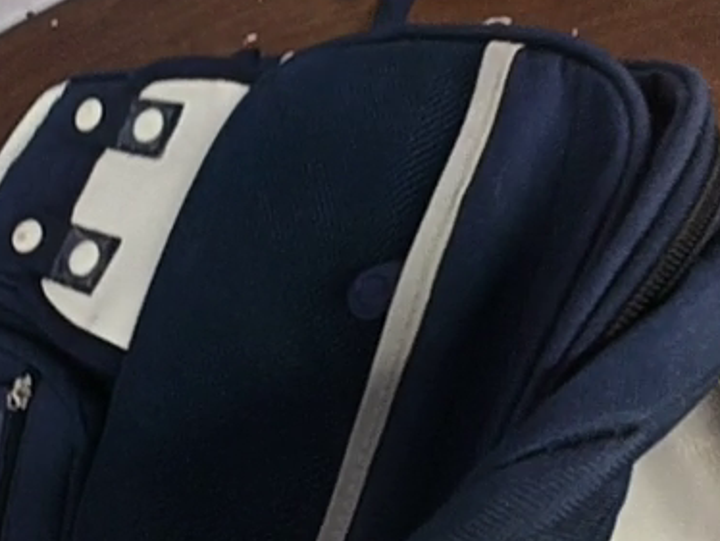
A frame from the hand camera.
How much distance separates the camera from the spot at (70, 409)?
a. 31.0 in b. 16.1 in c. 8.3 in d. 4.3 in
c
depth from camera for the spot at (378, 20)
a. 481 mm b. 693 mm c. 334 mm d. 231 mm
a
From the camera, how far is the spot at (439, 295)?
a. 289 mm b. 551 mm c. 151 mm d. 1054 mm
c
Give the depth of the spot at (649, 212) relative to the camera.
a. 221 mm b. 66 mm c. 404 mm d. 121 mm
d
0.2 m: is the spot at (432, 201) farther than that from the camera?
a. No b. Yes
a
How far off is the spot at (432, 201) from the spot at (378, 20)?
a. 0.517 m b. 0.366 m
b
